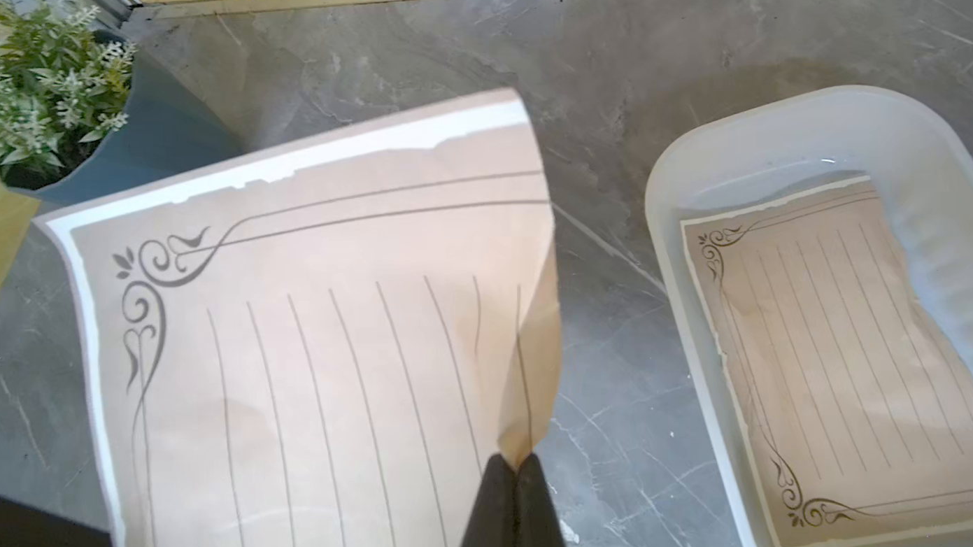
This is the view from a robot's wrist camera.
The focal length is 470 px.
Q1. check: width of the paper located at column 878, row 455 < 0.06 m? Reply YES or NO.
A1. NO.

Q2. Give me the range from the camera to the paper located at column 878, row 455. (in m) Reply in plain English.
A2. The depth is 0.267 m.

